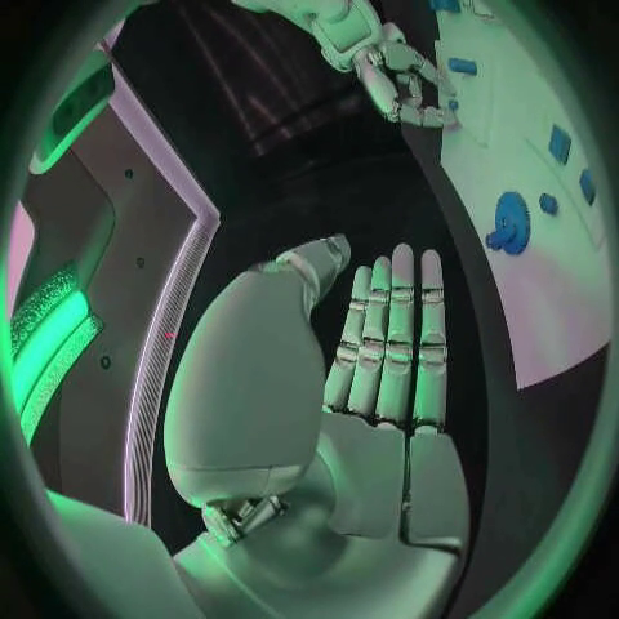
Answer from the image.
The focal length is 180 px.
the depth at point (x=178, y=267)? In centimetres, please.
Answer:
122.7
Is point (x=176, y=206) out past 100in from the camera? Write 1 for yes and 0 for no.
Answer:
0
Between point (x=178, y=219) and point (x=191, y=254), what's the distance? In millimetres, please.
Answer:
294
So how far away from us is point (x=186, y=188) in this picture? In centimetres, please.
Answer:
124.4
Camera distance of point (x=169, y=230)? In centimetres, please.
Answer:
115.9
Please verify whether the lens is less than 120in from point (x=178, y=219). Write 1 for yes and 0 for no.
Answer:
1
